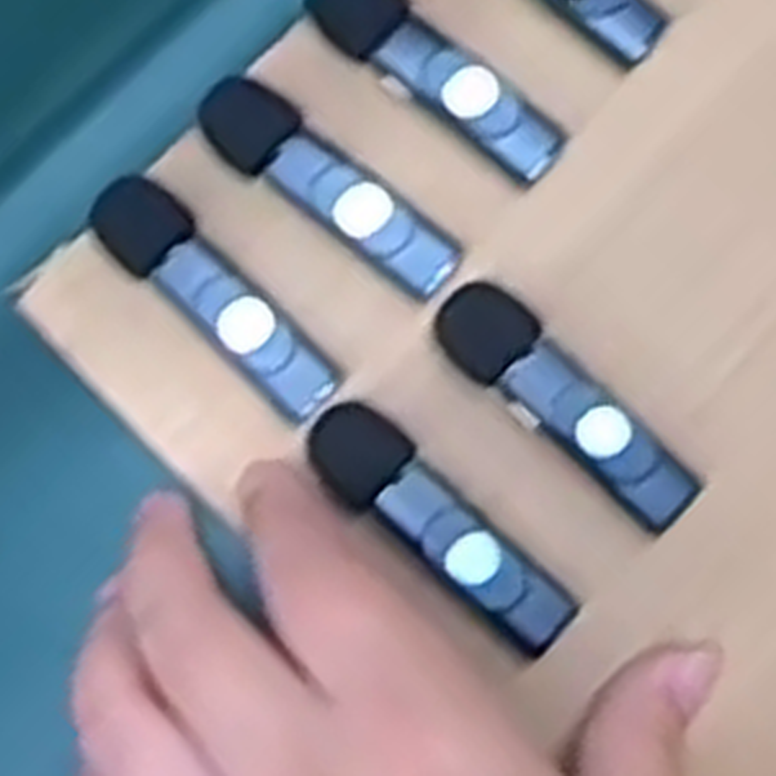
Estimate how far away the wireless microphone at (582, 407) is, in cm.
36.2
